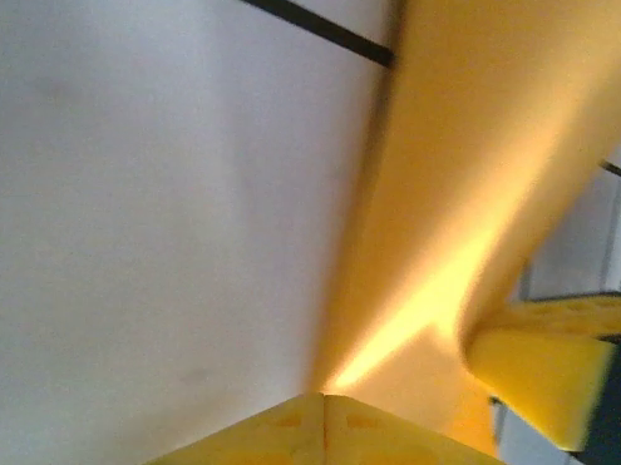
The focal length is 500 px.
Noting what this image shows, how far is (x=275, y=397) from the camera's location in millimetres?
106

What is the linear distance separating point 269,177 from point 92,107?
0.034m

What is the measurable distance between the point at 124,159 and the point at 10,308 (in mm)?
26

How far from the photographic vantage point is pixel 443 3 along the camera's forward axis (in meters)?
0.111

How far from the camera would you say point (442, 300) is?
133mm

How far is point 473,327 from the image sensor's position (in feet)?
0.515

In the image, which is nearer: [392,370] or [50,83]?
[50,83]

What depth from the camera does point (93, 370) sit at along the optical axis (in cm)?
7.7

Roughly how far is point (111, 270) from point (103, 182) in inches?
0.54

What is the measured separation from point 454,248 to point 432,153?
2.4cm

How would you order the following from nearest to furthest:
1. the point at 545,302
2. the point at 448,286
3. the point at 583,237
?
1. the point at 448,286
2. the point at 545,302
3. the point at 583,237

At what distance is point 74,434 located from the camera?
3.01 inches

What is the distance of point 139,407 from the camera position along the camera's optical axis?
8.4 cm

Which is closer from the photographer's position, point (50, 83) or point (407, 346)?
point (50, 83)

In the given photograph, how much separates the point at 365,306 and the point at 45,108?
0.254 feet

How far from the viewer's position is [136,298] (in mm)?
80

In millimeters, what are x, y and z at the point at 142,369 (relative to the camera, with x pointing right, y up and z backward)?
(-28, -23, -83)

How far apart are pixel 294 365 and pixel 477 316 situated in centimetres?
7.5

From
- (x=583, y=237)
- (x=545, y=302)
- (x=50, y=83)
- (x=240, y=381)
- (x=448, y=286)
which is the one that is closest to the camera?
(x=50, y=83)

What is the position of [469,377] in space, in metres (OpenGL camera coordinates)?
(0.053, -0.048, -0.163)

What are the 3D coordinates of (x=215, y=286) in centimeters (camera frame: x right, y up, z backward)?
(-1.7, -1.0, -9.1)

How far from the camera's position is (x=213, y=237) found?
0.292 ft
